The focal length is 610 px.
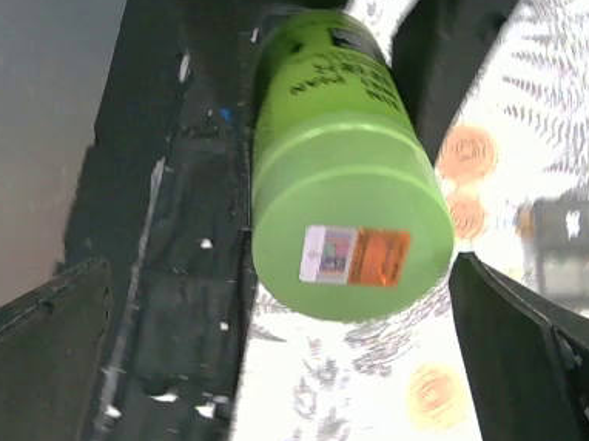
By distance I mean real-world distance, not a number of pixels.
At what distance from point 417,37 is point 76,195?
0.923 ft

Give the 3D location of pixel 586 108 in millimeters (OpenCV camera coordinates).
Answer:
(180, -69, 372)

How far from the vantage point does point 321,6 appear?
8.19 inches

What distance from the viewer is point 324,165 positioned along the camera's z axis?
0.448 feet

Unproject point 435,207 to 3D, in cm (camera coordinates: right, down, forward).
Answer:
(3.2, -0.3, 13.9)

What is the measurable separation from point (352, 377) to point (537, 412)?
25.4 centimetres

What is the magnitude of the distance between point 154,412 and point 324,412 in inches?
3.91

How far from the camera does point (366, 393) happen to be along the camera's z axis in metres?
0.344

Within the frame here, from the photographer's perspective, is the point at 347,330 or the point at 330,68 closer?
the point at 330,68

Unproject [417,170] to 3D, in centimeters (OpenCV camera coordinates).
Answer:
(2.8, -1.2, 13.9)

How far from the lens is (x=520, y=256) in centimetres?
35.3

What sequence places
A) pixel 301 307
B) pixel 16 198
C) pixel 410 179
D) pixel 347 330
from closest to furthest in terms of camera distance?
pixel 410 179 → pixel 301 307 → pixel 347 330 → pixel 16 198

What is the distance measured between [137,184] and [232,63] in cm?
24.4

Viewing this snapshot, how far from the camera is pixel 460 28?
162 millimetres

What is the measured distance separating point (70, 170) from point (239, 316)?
0.504 feet

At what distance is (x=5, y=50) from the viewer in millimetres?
437

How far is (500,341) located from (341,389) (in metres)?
0.240

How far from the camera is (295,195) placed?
0.136 m

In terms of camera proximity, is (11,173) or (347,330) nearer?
(347,330)

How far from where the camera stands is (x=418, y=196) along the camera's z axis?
0.449 feet

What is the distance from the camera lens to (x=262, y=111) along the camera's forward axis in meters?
0.178

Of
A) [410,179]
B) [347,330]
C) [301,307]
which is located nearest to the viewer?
[410,179]

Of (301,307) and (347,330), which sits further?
(347,330)
